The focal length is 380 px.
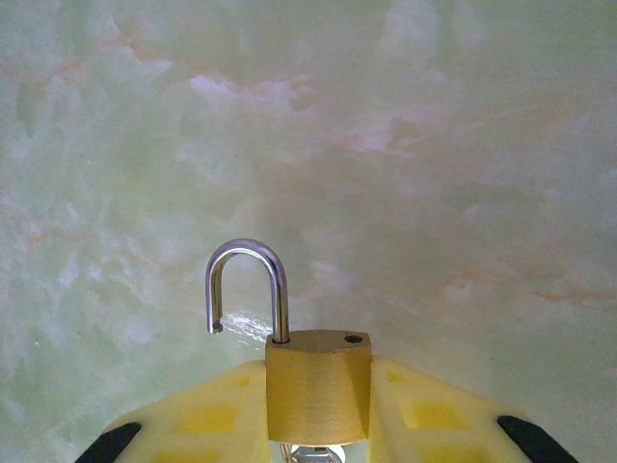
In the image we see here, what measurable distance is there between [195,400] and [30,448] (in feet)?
0.52

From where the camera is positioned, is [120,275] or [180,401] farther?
[120,275]

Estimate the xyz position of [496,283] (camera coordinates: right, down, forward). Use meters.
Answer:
(0.044, 0.012, 0.090)

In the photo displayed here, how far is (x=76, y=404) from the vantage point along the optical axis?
15.3 centimetres

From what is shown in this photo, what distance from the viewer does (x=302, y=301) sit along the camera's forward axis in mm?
109

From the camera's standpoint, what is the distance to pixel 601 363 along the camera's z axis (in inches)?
3.30

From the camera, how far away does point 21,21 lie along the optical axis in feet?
0.45

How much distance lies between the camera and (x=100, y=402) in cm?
14.7

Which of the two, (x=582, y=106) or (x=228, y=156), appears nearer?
(x=582, y=106)

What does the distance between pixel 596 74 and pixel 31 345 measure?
214 millimetres

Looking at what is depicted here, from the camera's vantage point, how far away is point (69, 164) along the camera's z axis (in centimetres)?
13.8

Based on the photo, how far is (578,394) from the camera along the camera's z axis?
0.09 meters

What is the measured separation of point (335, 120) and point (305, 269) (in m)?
0.04

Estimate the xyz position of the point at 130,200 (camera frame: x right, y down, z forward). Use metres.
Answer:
(-0.062, -0.011, 0.129)

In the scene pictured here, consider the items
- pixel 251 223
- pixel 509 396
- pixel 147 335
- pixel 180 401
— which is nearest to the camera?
pixel 180 401

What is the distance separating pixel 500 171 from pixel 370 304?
0.05m

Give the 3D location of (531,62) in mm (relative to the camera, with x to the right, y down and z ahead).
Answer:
(49, -38, 82)

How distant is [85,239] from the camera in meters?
0.14

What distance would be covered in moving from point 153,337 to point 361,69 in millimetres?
111

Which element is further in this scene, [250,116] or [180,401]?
[250,116]

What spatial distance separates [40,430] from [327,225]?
0.16 m

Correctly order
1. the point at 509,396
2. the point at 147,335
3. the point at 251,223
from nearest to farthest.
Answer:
1. the point at 509,396
2. the point at 251,223
3. the point at 147,335

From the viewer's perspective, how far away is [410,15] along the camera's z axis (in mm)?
90
